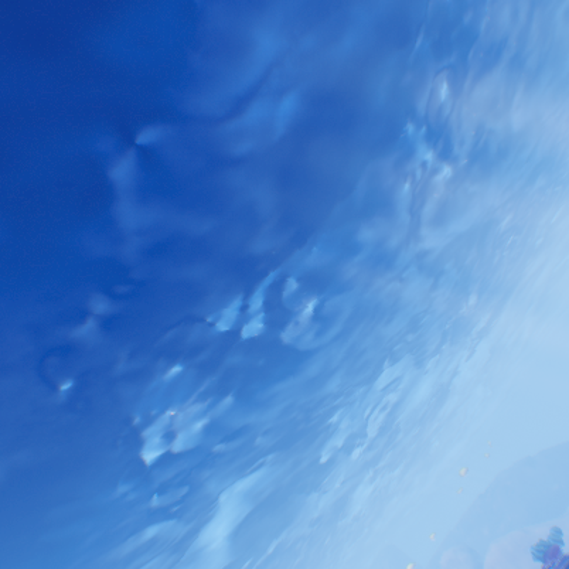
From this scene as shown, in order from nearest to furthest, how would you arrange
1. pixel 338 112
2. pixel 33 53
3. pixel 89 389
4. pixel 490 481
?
pixel 33 53 < pixel 89 389 < pixel 338 112 < pixel 490 481

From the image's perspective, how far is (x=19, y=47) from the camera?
641 cm

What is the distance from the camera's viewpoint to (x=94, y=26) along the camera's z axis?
6815 mm

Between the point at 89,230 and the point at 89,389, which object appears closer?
the point at 89,230

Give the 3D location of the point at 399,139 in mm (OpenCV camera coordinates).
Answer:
(3355, -4079, 12927)

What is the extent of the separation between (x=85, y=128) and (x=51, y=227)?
1.64 meters

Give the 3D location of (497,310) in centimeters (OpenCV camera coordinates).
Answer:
(1644, 205, 3291)

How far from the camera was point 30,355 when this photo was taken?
28.3 ft

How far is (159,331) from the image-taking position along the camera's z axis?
10427mm

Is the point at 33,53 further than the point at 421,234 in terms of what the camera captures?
No

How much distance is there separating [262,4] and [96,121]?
346 centimetres

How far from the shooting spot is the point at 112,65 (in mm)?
7199

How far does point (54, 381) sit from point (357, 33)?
939 centimetres

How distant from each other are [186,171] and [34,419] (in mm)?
5665

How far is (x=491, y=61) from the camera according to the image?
14.2 m

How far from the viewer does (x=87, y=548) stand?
1265cm

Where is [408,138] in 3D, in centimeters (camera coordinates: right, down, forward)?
(367, -421, 1317)

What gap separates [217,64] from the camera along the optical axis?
8235mm

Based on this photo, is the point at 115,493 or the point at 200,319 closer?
the point at 200,319

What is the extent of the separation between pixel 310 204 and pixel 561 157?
2010cm

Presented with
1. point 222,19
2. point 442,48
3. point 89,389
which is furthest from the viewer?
point 442,48

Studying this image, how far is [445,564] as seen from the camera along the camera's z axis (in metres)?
31.6

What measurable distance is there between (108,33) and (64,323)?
15.8ft
